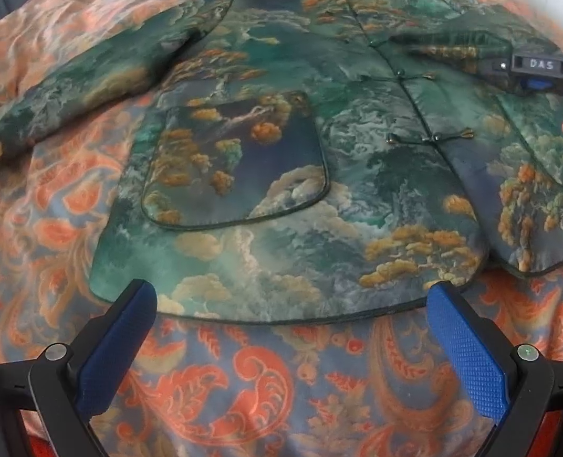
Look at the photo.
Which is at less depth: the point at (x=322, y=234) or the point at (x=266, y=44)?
The point at (x=322, y=234) is in front.
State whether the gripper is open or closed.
The gripper is open.
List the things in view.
Green patterned jacket, paisley cloth, gripper fingers, part of a device marked DAS
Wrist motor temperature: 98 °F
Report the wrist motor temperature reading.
98 °F
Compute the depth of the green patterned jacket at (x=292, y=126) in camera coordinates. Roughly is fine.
Around 255 millimetres.
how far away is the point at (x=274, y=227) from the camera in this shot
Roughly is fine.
Around 206 millimetres.
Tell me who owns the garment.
Can't tell from the photo.
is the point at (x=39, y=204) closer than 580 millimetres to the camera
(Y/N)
Y
